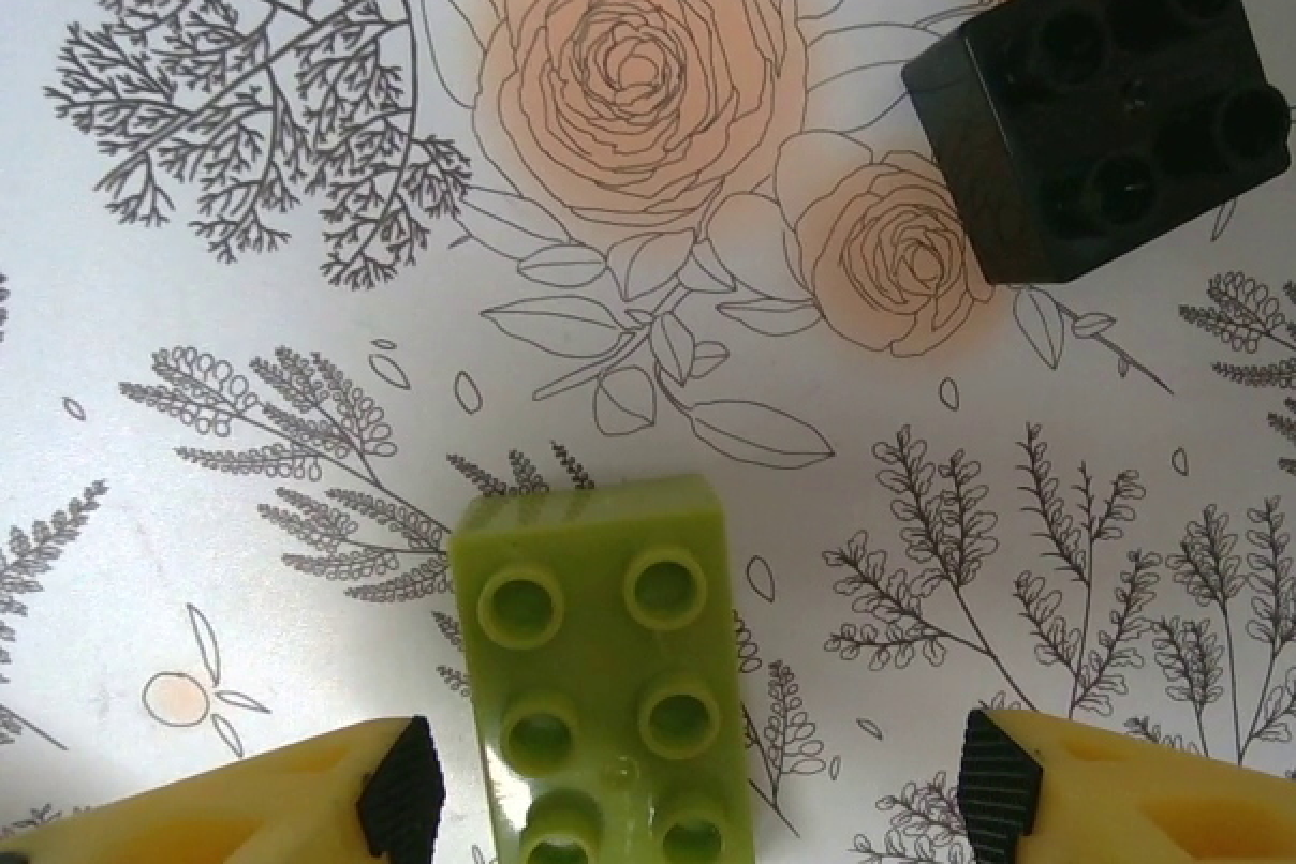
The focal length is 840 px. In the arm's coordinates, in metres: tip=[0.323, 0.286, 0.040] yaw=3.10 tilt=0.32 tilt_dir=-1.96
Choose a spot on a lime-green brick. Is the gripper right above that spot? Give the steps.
Lime-green brick: pixel (604, 672)
Spot straight below the gripper: (698, 732)
Gap right in the picture: about -0.010 m
Gap up in the picture: about 0.008 m
Picture right, in the arm's axes = (cos(yaw), sin(yaw)) = (cos(3.10), sin(3.10)) = (-0.999, 0.042)
Picture up, in the arm's axes = (-sin(yaw), cos(yaw)) = (-0.042, -0.999)
Move = gap right * picture right + gap up * picture up = -0.010 * (-0.999, 0.042) + 0.008 * (-0.042, -0.999) = (0.010, -0.008) m
New position = tip + move = (0.323, 0.286) + (0.010, -0.008) = (0.333, 0.278) m
Length of the move = sqrt(0.010^2 + (-0.008)^2) = 0.013 m
Lined up (within 0.02 m)? 0.013 < 0.02, so yes
